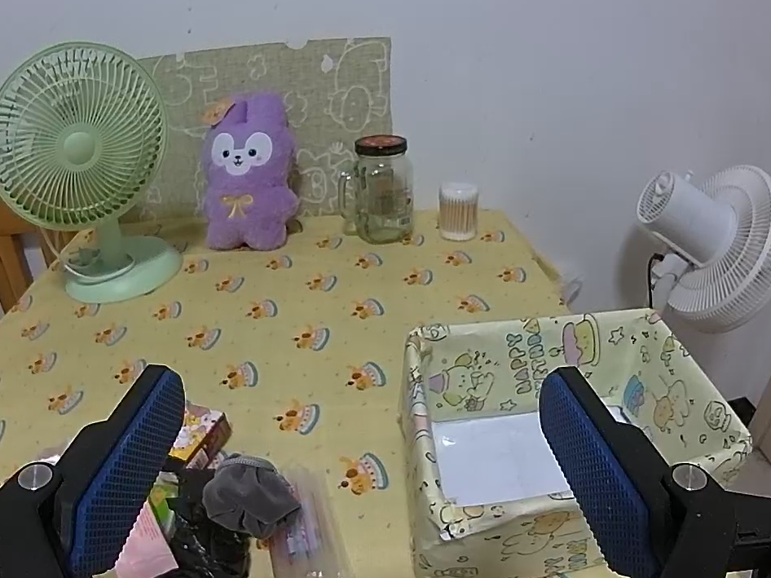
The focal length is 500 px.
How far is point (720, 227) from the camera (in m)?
0.634
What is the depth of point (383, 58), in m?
0.719
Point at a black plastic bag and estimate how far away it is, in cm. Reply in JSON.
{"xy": [212, 555], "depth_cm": 24.5}
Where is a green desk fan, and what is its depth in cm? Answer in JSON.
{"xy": [77, 121], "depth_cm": 46.3}
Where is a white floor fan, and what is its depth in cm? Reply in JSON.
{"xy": [729, 231], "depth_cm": 63.1}
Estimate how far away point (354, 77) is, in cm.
72.9
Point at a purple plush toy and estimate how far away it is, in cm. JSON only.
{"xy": [248, 151], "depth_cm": 68.3}
